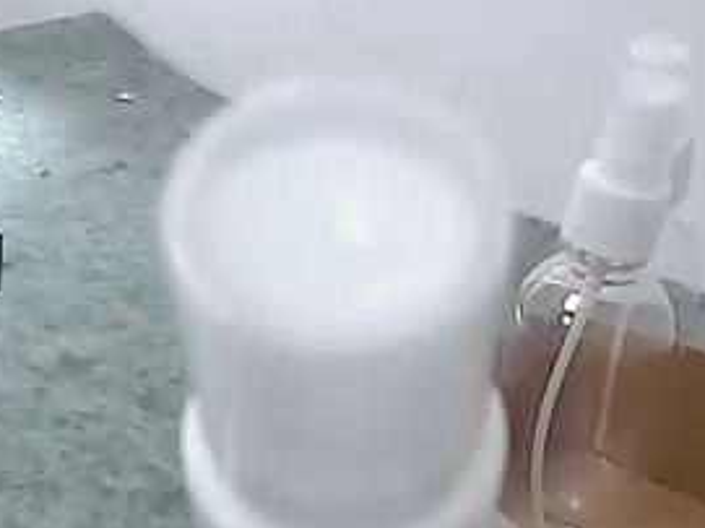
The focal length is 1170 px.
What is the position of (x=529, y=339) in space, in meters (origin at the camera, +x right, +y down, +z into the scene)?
(0.048, 0.020, 0.319)

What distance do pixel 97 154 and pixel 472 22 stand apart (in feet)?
0.675

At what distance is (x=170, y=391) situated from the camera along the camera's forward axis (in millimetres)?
426

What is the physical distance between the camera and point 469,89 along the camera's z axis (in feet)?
2.042

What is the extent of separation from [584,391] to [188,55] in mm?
503

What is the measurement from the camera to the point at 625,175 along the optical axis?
28.5cm

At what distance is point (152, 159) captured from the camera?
639 millimetres

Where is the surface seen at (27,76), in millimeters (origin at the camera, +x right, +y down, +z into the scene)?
(-189, -108, 720)

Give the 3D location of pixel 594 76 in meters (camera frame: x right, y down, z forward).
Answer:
(0.116, -0.089, 0.570)

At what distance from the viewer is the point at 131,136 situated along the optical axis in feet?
2.189

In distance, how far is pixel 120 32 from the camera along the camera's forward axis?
0.799 m

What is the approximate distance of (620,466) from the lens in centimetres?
37.3

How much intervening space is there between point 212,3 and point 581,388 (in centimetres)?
47.9

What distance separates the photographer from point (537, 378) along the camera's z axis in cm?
32.2

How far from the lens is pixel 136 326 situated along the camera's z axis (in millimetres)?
468

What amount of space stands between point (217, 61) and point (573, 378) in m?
0.481

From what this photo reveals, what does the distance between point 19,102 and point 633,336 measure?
1.514 ft
